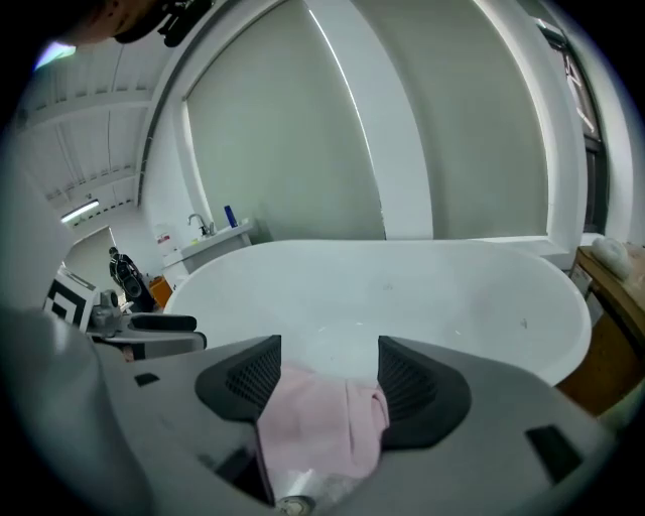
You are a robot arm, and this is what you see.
**Question:** Find the distance between pixel 395,331 and the camera. Roughly is fine. Tell me briefly.
**Answer:** Estimated at 68 cm.

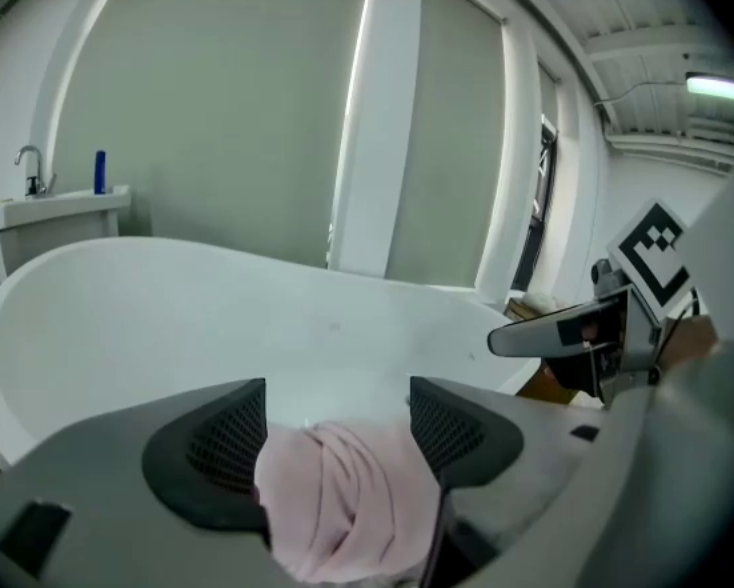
**Question:** Find the distance between pixel 345,294 and the camera. Roughly is fine. Tell me briefly.
**Answer:** Estimated at 77 cm.

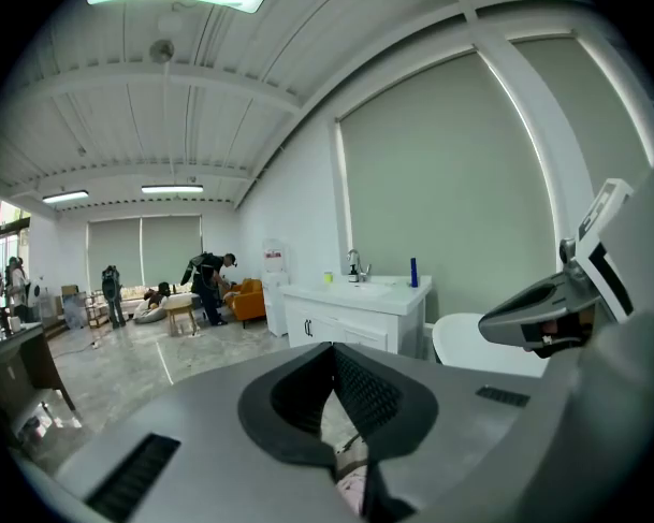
**Question:** Find the distance between pixel 231,180 and the camera. Roughly is fine. Tell me briefly.
**Answer:** Estimated at 332 cm.

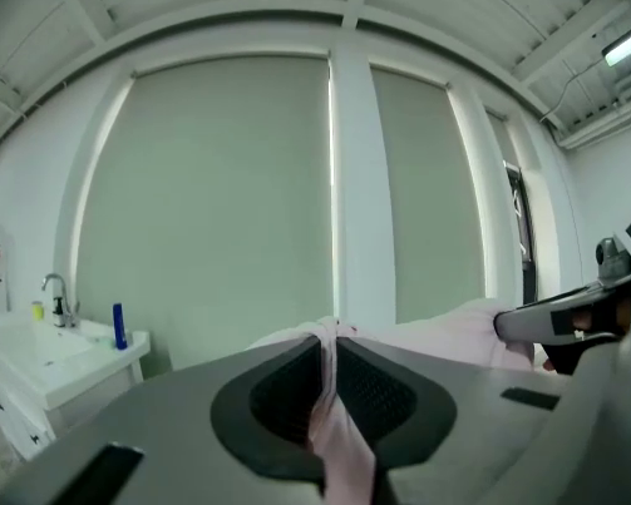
**Question:** Find the distance between pixel 474,197 and the camera. Roughly is fine. Tell me briefly.
**Answer:** Estimated at 101 cm.

